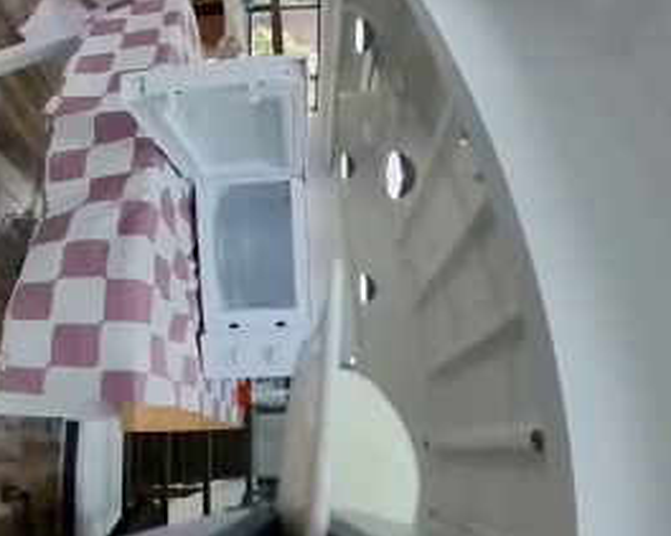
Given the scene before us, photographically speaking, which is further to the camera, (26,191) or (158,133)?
(26,191)

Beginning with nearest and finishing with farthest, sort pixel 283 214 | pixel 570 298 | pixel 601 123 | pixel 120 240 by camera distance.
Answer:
pixel 120 240
pixel 283 214
pixel 570 298
pixel 601 123

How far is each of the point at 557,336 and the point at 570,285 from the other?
30.4cm

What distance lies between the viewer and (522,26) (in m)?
2.971

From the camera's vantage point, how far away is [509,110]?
2.437 m

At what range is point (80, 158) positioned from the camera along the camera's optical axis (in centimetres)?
61.4

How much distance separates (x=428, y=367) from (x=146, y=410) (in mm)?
5904

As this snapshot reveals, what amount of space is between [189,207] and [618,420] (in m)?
2.088

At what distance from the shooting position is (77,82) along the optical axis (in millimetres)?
662

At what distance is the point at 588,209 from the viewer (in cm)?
212.7

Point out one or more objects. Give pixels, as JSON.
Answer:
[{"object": "dish", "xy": [316, 435]}]

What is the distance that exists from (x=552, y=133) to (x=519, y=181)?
57.2cm

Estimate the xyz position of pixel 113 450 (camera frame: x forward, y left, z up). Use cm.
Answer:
(129.9, 91.0, -75.1)

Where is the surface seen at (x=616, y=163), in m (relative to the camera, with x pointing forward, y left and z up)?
(2.319, -1.867, 0.722)

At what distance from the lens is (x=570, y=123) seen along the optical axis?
244.6 centimetres

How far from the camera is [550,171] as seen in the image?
7.309 ft

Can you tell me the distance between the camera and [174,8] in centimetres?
81.1

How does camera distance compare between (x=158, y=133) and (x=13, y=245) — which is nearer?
(x=158, y=133)
